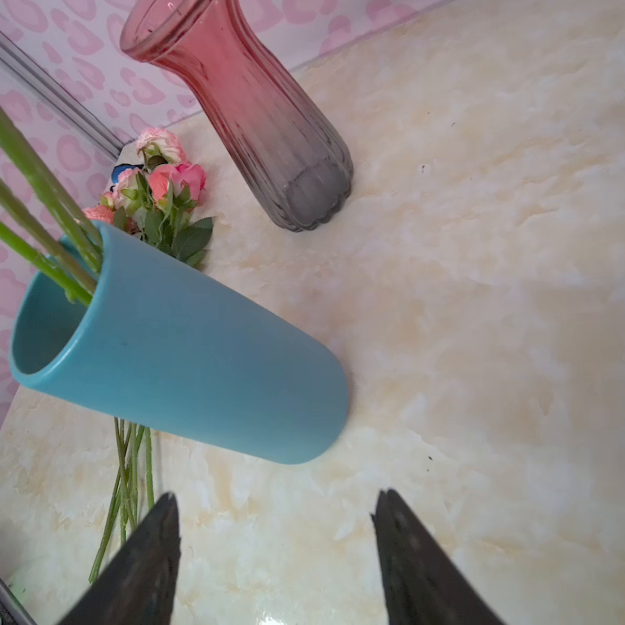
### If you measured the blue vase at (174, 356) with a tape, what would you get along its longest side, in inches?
8.5 inches

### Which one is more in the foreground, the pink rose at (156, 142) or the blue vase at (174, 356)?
The blue vase

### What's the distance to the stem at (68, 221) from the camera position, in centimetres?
13.7 centimetres

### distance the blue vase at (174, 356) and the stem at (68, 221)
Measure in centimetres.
6.5 centimetres

